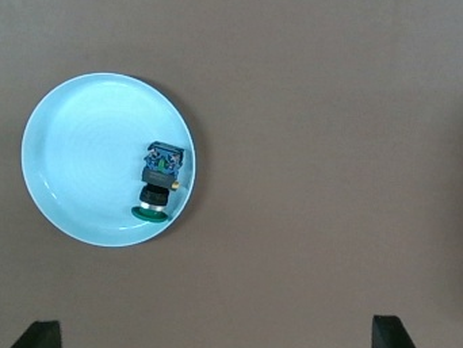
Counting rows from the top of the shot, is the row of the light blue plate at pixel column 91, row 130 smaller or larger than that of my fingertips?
smaller

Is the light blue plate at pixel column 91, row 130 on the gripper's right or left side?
left

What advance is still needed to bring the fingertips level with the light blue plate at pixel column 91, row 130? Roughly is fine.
0.40 m

